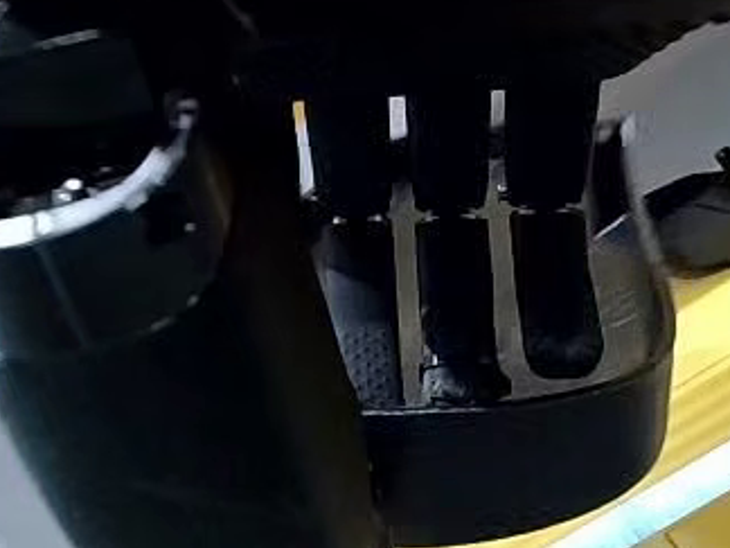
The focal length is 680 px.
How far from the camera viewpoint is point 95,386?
0.06 metres

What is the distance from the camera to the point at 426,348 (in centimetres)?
9.1

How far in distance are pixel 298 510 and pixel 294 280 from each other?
0.077 feet

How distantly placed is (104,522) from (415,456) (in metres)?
0.04

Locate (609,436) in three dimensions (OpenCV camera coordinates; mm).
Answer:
(32, 21, 88)

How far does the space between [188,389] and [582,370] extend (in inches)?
2.14

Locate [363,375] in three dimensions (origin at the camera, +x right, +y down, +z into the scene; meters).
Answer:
(0.000, 0.013, 0.089)

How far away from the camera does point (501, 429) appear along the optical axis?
85 mm

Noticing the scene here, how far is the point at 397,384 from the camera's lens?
8.7cm

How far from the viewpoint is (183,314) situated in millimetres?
54

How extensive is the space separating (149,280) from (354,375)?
0.140ft

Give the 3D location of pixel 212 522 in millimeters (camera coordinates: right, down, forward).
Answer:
(-14, 24, 65)

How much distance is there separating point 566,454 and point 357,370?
0.03 meters

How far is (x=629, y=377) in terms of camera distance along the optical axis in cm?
8.6

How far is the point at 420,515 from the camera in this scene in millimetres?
91

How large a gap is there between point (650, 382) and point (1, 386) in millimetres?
75

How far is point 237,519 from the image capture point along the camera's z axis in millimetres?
65

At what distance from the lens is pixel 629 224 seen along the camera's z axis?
10.6cm
